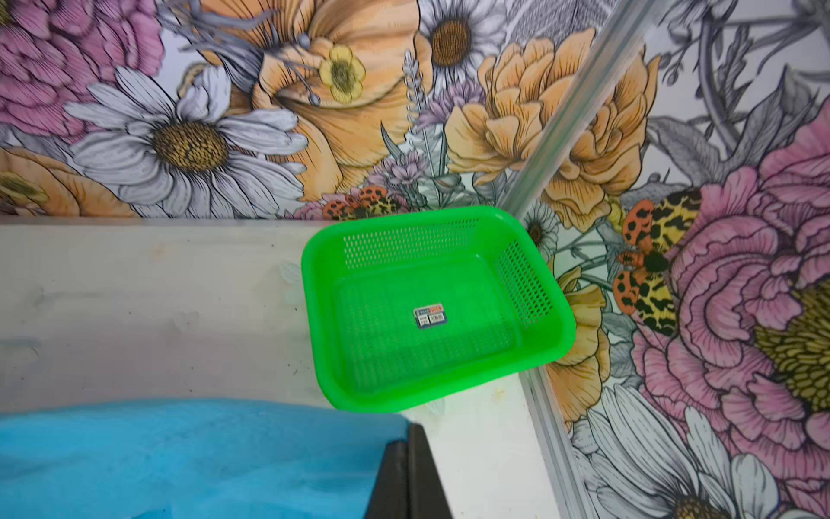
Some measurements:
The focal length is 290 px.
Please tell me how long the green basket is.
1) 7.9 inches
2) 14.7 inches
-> 2
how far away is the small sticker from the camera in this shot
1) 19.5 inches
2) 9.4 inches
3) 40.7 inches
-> 1
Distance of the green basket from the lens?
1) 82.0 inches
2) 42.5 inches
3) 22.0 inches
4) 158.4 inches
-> 3
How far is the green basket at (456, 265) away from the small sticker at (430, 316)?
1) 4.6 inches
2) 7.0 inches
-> 1
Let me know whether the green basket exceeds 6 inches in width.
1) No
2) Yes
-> 2
